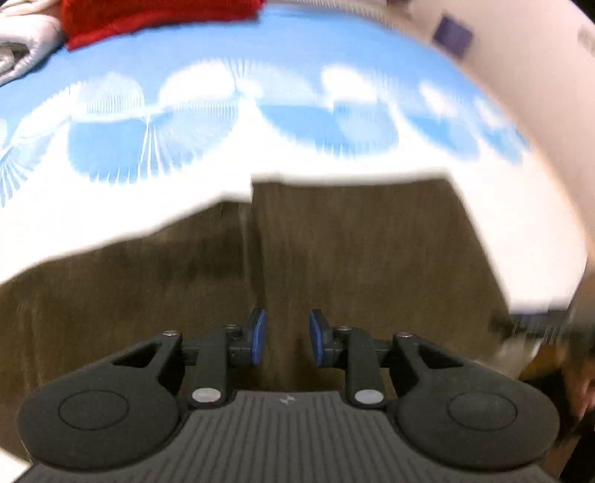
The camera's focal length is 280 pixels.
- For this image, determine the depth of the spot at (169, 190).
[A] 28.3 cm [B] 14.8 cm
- A
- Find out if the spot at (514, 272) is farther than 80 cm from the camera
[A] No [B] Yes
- A
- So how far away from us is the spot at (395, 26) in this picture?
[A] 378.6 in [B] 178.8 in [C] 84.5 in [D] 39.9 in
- D
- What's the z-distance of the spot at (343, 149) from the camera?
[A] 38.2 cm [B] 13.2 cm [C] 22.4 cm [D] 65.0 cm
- A
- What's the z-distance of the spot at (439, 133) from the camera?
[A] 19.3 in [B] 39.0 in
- A
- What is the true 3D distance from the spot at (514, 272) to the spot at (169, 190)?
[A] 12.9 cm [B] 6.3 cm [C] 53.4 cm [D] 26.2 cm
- C
